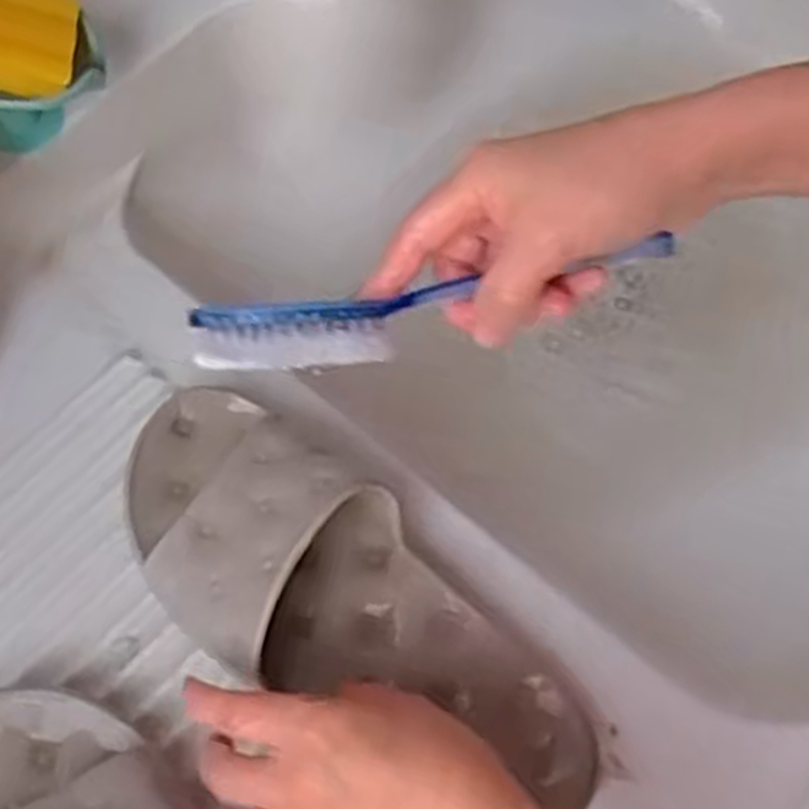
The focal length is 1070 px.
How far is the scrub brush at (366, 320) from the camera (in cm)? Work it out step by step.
Opposite edges: (188, 329), (671, 253)
Real size across the view ~ 19.0 cm
Size in pixels = sqrt((671 - 188)**2 + (329 - 253)**2) = 489 px
Depth = focal length * real size / size in pixels = 1070 * 19.0 / 489 = 41.6 cm
